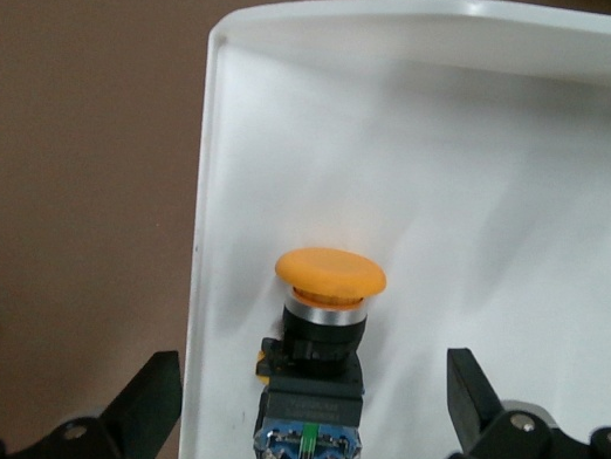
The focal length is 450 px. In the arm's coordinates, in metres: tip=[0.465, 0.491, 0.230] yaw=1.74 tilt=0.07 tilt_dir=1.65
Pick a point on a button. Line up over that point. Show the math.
Button: at (321, 320)
Spot straight below the gripper: (313, 357)
Offset right in the picture ≈ 0.003 m
Offset up in the picture ≈ 0.018 m
Picture right, in the arm's axes = (cos(yaw), sin(yaw)) = (cos(1.74), sin(1.74)) = (-0.168, 0.986)
Picture up, in the arm's axes = (-sin(yaw), cos(yaw)) = (-0.986, -0.168)
Move = offset right × picture right + offset up × picture up = 0.003 × (-0.168, 0.986) + 0.018 × (-0.986, -0.168) = (-0.018, 0.000) m
Goal = tip + move = (0.465, 0.491) + (-0.018, 0.000) = (0.447, 0.491) m
Distance to move = √((-0.018)² + 0.000²) = 0.018 m
Lined up before moving (within 0.02 m)? 0.018 < 0.02, so yes
